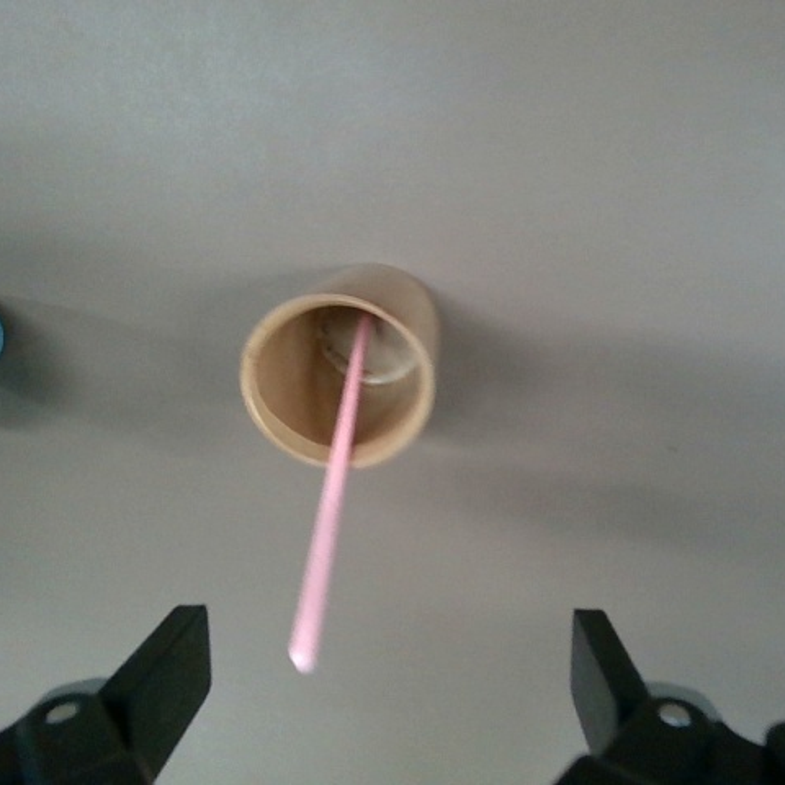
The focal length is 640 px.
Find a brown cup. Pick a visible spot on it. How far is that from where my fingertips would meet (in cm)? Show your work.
Where the fingertips would meet: at (397, 625), depth ≈ 16.4 cm
Brown cup: at (291, 372), depth ≈ 32.8 cm
Ahead = object depth - fingertip depth = 32.8 - 16.4 = 16.4 cm
Right of the fingertips ≈ -6.5 cm
Down from the fingertips ≈ -7.2 cm
Distance = √(ahead² + right² + down²) = √(16.4² + (-6.5)² + (-7.2)²) = 19.1 cm
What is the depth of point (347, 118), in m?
0.358
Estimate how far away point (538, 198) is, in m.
0.368
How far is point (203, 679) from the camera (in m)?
0.148
